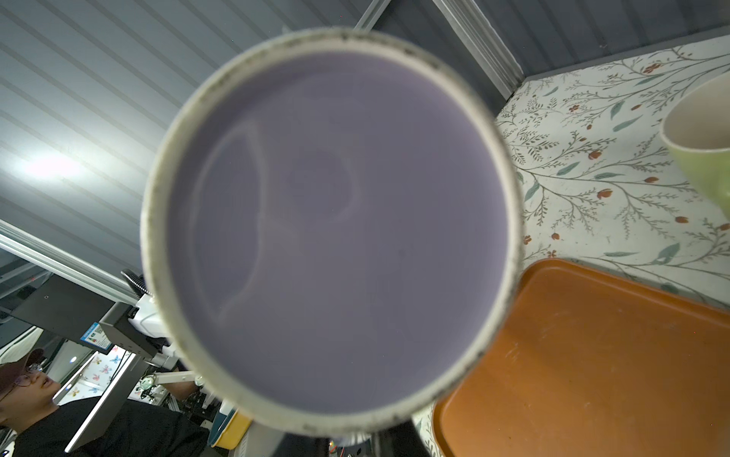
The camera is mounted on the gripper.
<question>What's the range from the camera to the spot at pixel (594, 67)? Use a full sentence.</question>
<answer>Measured from the camera, the spot at pixel (594, 67) is 46.2 centimetres away.</answer>
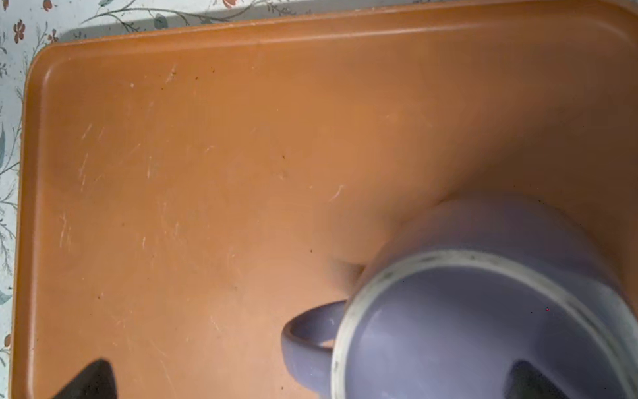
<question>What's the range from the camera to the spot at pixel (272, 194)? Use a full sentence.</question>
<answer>Measured from the camera, the spot at pixel (272, 194) is 23.6 centimetres away.</answer>
